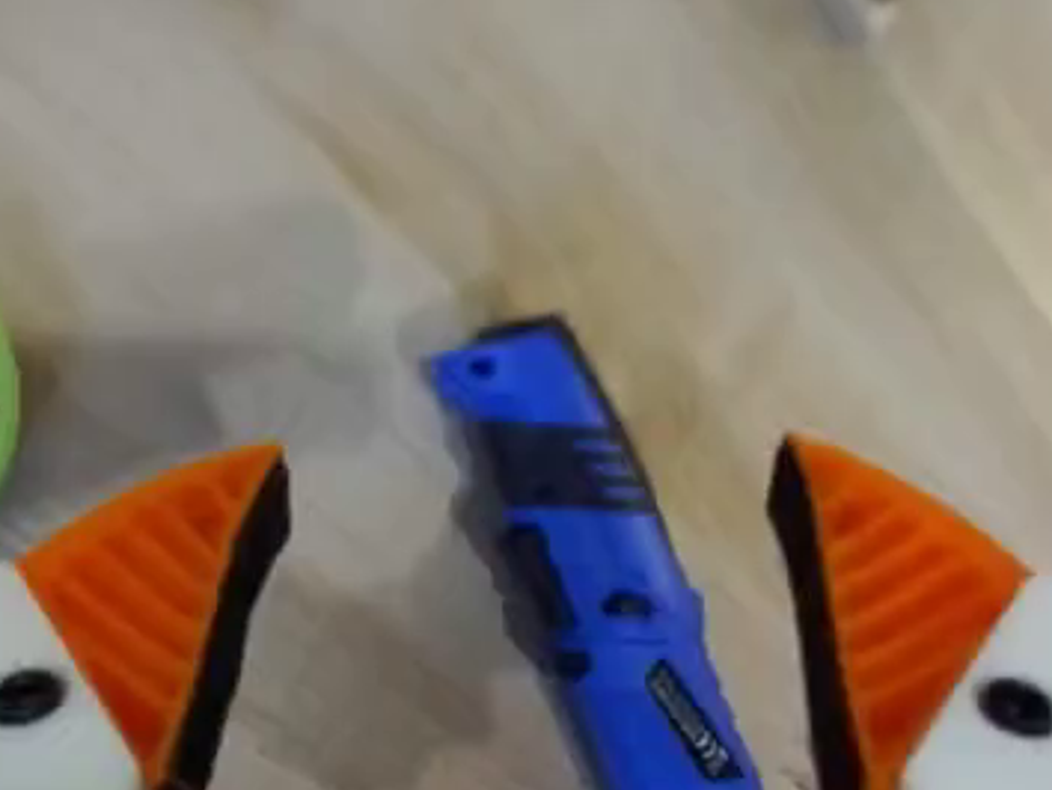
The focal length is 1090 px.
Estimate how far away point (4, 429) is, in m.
0.253
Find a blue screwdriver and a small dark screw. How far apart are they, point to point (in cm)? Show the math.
Blue screwdriver: pixel (586, 550), depth ≈ 31.5 cm
Small dark screw: pixel (25, 696), depth ≈ 11.9 cm
Difference in the image plane ≈ 7.9 cm
Depth difference = 31.5 − 11.9 = 19.6 cm
Total distance = √(difference in the image plane² + depth difference²) = √(7.9² + 19.6²) = 21.1 cm
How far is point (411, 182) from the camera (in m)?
0.322
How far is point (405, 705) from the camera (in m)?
0.330
